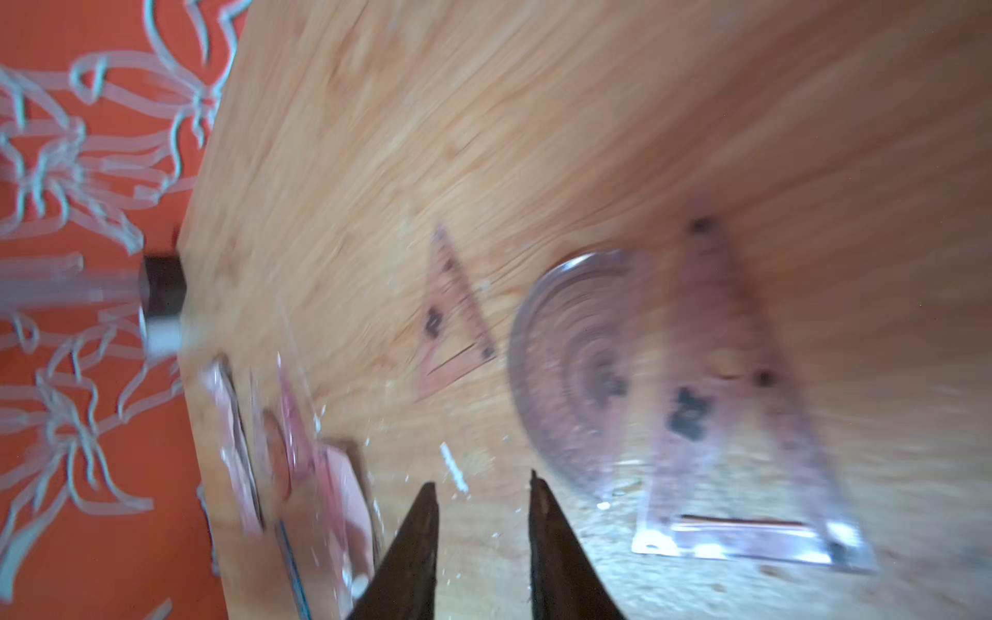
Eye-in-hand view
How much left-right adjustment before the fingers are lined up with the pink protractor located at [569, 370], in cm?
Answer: That's 3.6 cm right.
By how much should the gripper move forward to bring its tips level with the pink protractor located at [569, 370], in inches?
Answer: Approx. 2.4 in.
